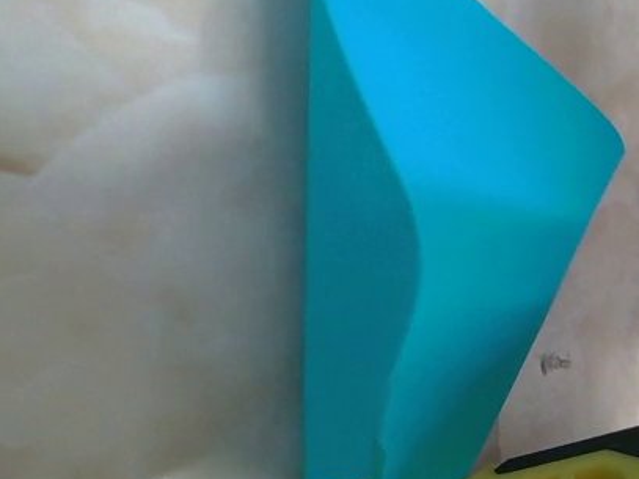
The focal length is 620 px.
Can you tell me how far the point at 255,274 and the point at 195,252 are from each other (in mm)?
12

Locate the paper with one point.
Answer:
(438, 223)

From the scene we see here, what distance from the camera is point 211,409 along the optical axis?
10.6cm

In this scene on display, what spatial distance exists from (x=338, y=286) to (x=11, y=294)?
0.168 feet

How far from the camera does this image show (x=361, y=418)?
109mm

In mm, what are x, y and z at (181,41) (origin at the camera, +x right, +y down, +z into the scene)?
(-21, -31, 101)

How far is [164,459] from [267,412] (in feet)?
0.067

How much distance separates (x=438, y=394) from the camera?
12.8 cm

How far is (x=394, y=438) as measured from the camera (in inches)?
4.77

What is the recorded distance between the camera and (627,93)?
0.181 m

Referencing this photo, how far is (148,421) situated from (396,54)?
0.077 metres

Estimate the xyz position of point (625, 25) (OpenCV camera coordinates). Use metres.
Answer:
(0.089, -0.062, 0.178)

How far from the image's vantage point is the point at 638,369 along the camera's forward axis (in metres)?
0.198

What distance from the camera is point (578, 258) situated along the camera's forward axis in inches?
6.74

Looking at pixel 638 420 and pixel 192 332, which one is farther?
pixel 638 420

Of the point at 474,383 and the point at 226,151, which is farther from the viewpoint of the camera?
the point at 474,383

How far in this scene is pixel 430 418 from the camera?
0.128 metres

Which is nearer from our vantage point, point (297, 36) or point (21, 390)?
point (21, 390)
